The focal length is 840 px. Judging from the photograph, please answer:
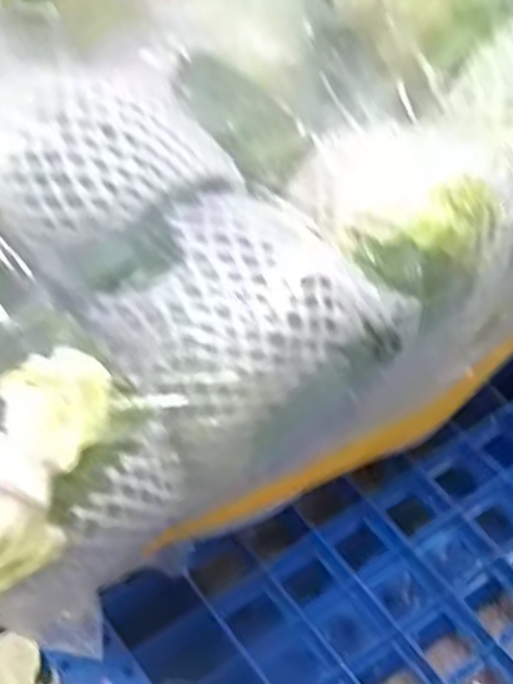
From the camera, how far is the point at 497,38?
58.9 cm

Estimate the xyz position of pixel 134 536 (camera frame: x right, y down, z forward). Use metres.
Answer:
(-0.071, 0.113, 0.472)

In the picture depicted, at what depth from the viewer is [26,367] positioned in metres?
0.428

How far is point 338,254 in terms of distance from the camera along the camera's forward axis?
0.519 m

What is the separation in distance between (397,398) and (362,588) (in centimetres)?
15.6

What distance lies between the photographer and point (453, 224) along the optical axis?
528 mm

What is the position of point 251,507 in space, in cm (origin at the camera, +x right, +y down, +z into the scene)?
(-0.4, 12.0, 59.1)

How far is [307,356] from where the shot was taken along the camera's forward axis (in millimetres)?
487

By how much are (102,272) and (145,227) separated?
3.6 cm

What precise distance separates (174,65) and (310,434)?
257 mm

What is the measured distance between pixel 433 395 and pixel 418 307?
94 millimetres

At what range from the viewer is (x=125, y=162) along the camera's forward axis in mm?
526

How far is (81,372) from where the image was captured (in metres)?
0.439

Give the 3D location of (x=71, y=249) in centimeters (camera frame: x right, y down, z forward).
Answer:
(-11.1, -5.2, 52.2)

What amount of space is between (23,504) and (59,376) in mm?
68

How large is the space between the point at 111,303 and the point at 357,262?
14.8cm

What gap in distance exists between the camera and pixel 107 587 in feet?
1.976

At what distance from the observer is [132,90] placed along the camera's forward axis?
0.563 m
